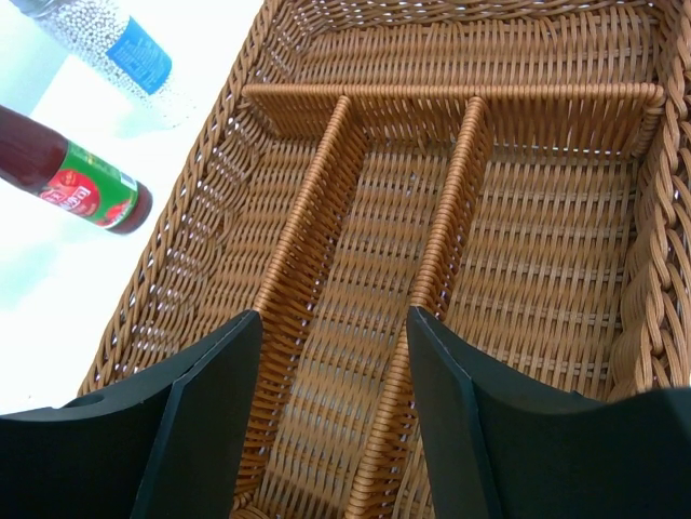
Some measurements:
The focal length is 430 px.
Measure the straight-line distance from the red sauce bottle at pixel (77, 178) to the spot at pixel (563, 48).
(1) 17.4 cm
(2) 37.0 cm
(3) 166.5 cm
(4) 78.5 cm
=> 2
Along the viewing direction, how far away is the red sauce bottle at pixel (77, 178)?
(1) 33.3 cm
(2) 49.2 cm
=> 1
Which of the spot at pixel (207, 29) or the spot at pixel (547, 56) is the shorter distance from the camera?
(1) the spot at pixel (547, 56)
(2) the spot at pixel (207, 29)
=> 1
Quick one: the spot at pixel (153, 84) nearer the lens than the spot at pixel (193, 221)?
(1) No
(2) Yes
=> 1
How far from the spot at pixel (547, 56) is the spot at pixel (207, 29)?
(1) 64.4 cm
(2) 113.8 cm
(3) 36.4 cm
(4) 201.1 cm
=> 3
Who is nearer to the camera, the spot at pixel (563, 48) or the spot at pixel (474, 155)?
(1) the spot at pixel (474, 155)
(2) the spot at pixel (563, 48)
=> 1
